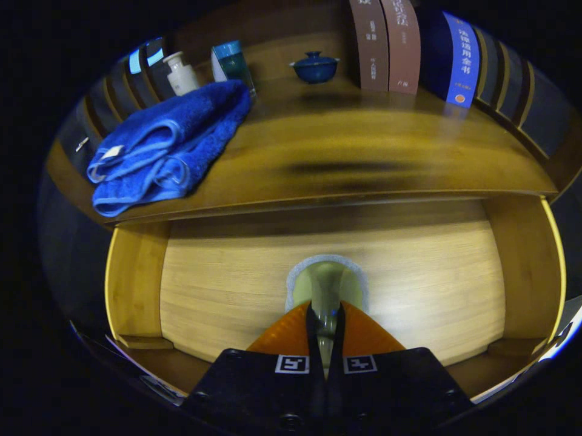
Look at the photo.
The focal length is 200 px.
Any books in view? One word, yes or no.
Yes

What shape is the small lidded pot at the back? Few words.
Rounded, with a knob on top

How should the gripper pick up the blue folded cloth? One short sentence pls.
Pinch all the layers together and lift slowly so it stays folded.

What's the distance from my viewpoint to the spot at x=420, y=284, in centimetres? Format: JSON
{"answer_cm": 17.0}

